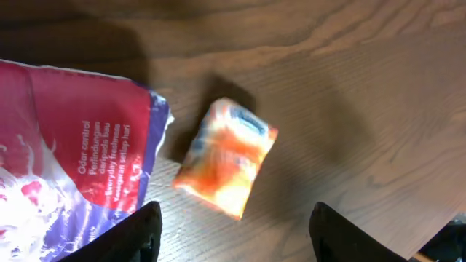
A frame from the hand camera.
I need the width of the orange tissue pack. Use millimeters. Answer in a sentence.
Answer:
The width of the orange tissue pack is 53 millimeters.
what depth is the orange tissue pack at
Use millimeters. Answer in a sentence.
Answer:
In this image, the depth of the orange tissue pack is roughly 167 millimeters.
